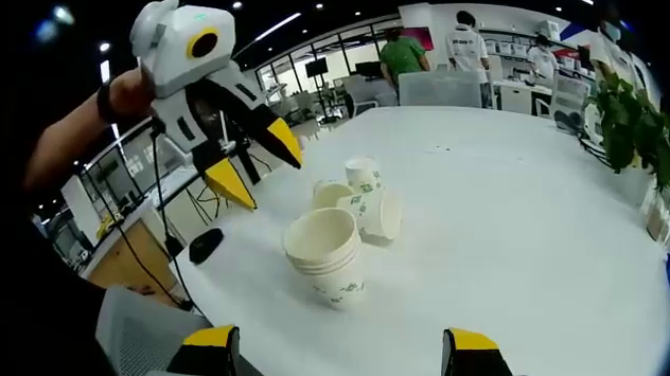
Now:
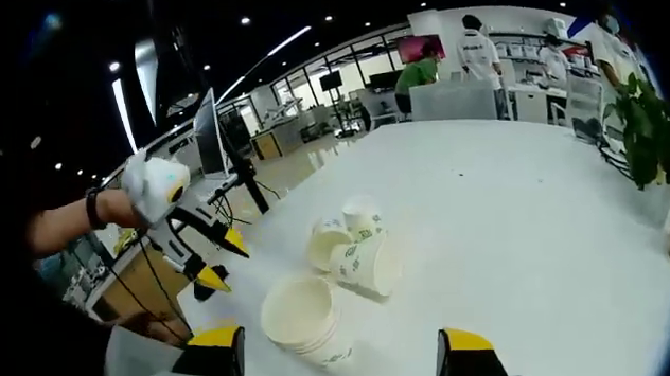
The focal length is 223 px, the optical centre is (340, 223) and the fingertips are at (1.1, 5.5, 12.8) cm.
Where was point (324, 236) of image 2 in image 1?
[328, 189]
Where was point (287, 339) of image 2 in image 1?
[308, 256]
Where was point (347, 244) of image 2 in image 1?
[350, 195]
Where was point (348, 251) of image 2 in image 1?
[353, 199]
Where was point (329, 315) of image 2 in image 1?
[350, 239]
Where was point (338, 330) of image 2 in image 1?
[357, 257]
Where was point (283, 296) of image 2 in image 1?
[307, 220]
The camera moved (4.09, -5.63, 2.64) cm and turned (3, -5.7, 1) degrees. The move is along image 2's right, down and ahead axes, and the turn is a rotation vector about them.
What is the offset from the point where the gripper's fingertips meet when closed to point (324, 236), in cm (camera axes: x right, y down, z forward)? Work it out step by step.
Same point in image 1: (328, 189)
Lens distortion: small
Corrected for the turn = (328, 189) rotated by (-3, 5.7, -1) degrees = (350, 201)
Shift in y = 201 − 236 = -35 px
Pixels from centre = 201 − 223 = -22 px
Depth = (focal length × move down − pixels from centre × move ahead) ÷ shift = (223 × (-5.63) − (-22) × 2.64) ÷ (-35) = (-1255.49 − (-58.08)) ÷ (-35) = -1197.41 ÷ (-35) = 34.2 cm
Right of the camera = (x − centre x) × depth ÷ focal length = (324 − 340) × 34.2 ÷ 223 = -2.5 cm
Down from the camera = (y − centre y) × depth ÷ focal length = (236 − 223) × 34.2 ÷ 223 = 2.0 cm
From the fingertips = (right, down, depth) − fingertips = (-2.5, 2.0, 34.2) − (1.1, 5.5, 12.8) = (-3.6, -3.5, 21.4) cm
Between the fingers? no
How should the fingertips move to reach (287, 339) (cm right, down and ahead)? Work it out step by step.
Same point in image 1: (308, 256)
Lens distortion: too large to triangulate
Estimated depth ≈ 16.5 cm
Right of the camera ≈ -4.4 cm
Down from the camera ≈ 9.7 cm
From the fingertips = (right, down, depth) − fingertips = (-4.4, 9.7, 16.5) − (1.1, 5.5, 12.8) = (-5.5, 4.2, 3.7) cm
Between the fingers? no
